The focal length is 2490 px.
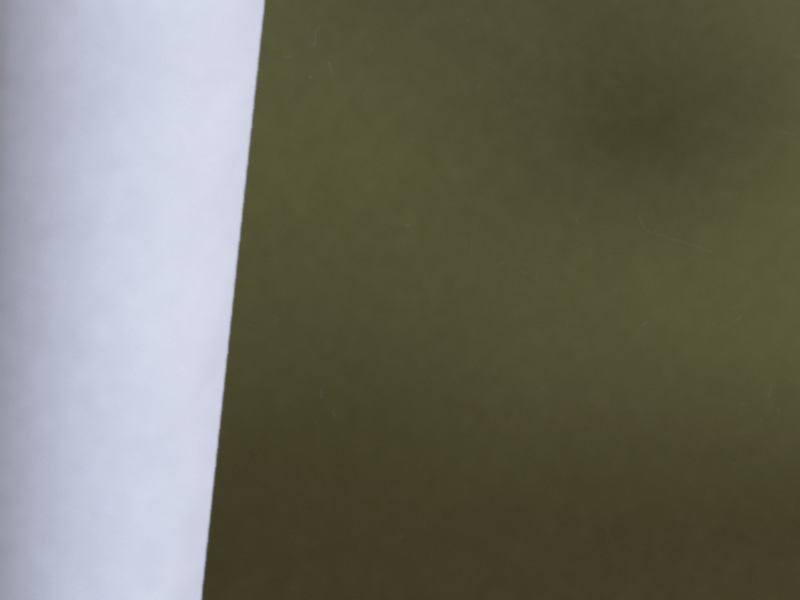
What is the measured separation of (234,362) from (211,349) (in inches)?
25.40

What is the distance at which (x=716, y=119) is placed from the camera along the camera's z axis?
1194mm

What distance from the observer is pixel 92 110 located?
23.00 inches

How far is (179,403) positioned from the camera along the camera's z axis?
661mm

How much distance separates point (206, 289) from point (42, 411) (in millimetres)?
54

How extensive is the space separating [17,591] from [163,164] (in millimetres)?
157

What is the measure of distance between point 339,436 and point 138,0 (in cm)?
79.5

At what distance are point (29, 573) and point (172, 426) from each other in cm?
6.4

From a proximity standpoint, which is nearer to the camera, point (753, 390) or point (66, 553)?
point (66, 553)

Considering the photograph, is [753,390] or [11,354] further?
[753,390]

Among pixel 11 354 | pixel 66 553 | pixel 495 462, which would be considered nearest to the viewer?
pixel 11 354

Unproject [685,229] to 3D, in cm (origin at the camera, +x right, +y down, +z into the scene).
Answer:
(14.3, -3.5, 124.4)

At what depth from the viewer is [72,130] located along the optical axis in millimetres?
588

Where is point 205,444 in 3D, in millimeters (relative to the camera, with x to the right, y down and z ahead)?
(-54, 40, 688)

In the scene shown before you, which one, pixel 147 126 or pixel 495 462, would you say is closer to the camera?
pixel 147 126

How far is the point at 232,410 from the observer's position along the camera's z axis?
1332mm

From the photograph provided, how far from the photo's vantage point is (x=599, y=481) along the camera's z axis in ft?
4.52

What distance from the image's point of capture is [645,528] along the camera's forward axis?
4.614 ft

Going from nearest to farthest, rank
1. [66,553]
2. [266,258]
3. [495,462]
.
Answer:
[66,553] < [266,258] < [495,462]

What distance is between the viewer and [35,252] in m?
0.61

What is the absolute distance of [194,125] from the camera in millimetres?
599

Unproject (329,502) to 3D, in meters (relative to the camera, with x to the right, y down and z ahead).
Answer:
(-0.039, 0.113, 1.386)

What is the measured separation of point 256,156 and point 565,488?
0.29 metres
